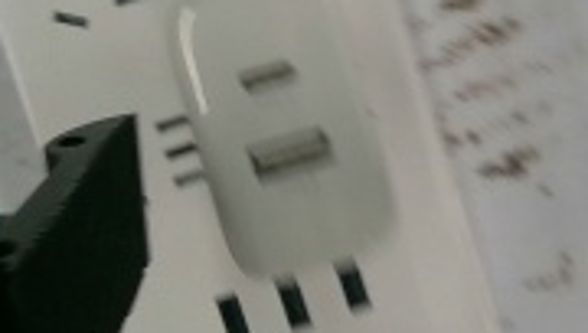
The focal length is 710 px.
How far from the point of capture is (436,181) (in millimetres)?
160

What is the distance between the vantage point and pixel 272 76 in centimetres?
15.7

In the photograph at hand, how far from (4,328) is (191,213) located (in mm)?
93

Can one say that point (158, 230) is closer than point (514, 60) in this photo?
Yes

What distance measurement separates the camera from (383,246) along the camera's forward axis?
16.1 cm

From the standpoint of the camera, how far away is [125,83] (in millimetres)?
157

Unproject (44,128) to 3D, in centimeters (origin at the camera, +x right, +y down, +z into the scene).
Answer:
(-5.5, -0.8, 15.8)

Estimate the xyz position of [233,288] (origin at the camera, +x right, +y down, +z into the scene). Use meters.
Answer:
(-0.013, 0.027, 0.162)

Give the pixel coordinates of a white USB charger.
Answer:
(279, 122)

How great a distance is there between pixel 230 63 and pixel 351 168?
3.5cm

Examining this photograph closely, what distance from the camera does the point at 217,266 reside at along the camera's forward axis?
162 millimetres

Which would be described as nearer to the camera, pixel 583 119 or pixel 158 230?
pixel 158 230

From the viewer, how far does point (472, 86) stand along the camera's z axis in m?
0.185

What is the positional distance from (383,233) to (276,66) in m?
0.044

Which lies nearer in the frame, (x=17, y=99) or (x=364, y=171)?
(x=364, y=171)

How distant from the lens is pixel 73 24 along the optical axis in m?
0.156

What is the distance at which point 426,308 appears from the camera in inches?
6.39

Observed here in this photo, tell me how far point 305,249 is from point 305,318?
1.6 cm
